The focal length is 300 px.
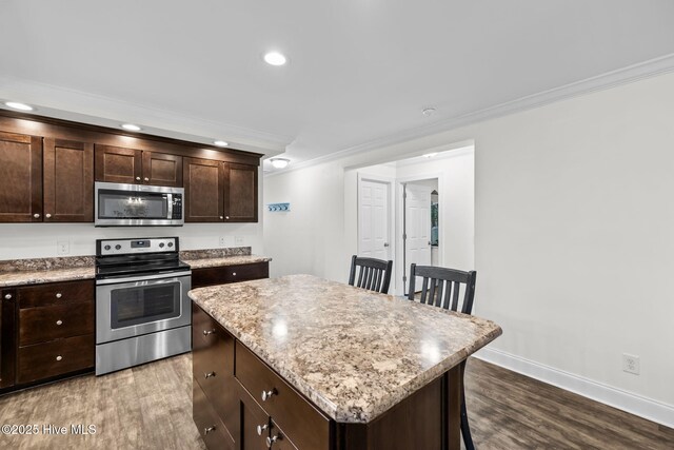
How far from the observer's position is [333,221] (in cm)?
492

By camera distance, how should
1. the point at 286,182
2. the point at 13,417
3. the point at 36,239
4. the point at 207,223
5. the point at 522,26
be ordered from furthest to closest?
the point at 286,182 → the point at 207,223 → the point at 36,239 → the point at 13,417 → the point at 522,26

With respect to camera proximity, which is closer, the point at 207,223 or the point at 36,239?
the point at 36,239

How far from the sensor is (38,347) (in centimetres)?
250

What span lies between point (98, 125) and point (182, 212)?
111cm

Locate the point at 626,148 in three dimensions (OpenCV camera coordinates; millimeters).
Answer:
(2120, -564, 2225)

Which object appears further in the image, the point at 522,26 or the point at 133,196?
the point at 133,196

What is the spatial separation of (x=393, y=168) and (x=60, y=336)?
4854mm

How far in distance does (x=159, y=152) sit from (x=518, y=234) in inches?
148

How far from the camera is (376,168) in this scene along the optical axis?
5184 millimetres

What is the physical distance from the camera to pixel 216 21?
1.68 meters

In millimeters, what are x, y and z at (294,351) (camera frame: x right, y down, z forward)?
(-144, 428, 1027)

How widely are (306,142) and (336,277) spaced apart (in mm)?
2159

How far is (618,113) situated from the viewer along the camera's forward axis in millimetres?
2260

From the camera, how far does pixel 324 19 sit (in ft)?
5.47

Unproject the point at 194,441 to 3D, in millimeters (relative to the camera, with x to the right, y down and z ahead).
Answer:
(-907, 1372, 1928)

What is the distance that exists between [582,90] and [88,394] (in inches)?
182

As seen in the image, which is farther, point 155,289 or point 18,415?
point 155,289

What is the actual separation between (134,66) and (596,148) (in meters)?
3.49

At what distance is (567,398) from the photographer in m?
2.35

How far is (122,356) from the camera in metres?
2.82

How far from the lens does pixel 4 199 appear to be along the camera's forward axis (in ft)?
8.41

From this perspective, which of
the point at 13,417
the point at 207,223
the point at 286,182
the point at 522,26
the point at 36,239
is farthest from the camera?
the point at 286,182
